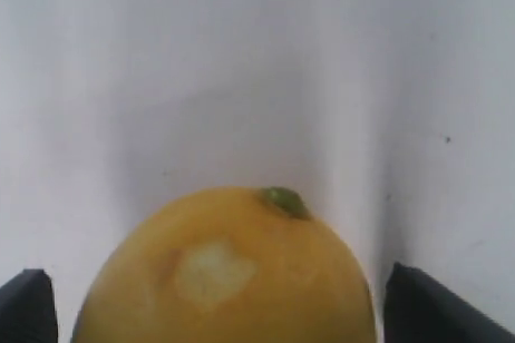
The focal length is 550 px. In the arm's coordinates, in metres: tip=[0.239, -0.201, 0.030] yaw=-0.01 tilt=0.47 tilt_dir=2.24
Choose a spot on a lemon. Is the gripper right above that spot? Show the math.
Lemon: at (221, 331)
Where the gripper would land: (221, 307)
Offset right in the picture ≈ 0.010 m
Offset up in the picture ≈ 0.006 m (measured in the arm's xy plane; from this camera angle, the point appears below the landing spot)
Picture right, in the arm's axes = (cos(yaw), sin(yaw)) = (cos(-0.01), sin(-0.01)) = (1.000, -0.010)
Picture up, in the arm's axes = (-sin(yaw), cos(yaw)) = (0.010, 1.000)
Move = offset right × picture right + offset up × picture up = 0.010 × (1.000, -0.010) + 0.006 × (0.010, 1.000) = (0.010, 0.006) m
Goal = tip + move = (0.239, -0.201) + (0.010, 0.006) = (0.249, -0.195) m
Distance to move = √(0.010² + 0.006²) = 0.012 m
Lined up (within 0.02 m)? 0.012 < 0.02, so yes
